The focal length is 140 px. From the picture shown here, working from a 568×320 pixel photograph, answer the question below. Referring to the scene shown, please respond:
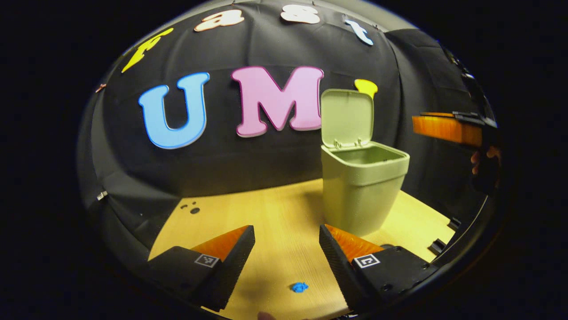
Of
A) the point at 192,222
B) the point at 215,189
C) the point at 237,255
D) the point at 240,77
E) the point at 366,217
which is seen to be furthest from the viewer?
the point at 215,189

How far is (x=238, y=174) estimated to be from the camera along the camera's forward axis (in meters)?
0.585

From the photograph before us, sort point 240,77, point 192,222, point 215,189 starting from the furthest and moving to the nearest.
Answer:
point 215,189
point 192,222
point 240,77

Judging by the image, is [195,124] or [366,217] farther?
[195,124]

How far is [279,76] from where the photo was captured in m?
0.413

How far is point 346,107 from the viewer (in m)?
0.377

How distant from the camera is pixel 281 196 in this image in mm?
648

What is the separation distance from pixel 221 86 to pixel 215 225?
57.8 centimetres

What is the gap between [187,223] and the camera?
1.478 feet

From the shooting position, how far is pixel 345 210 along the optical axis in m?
0.308

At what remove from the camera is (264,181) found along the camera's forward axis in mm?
644

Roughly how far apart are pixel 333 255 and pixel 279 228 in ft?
1.323

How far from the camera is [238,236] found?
109 mm

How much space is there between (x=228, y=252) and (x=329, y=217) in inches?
16.21

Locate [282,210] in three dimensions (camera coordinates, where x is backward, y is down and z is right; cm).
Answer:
(-54.2, 21.4, -1.2)

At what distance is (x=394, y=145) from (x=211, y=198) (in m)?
1.147

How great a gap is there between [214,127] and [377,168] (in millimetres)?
505

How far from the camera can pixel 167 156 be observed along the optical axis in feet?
1.410

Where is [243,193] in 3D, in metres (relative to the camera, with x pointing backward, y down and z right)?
(-0.694, 0.173, -0.214)

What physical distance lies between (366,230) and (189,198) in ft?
2.765

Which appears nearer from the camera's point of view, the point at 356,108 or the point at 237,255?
the point at 237,255

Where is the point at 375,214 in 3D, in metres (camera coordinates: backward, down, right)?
(-0.295, 0.151, 0.235)

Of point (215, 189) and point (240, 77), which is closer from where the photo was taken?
point (240, 77)
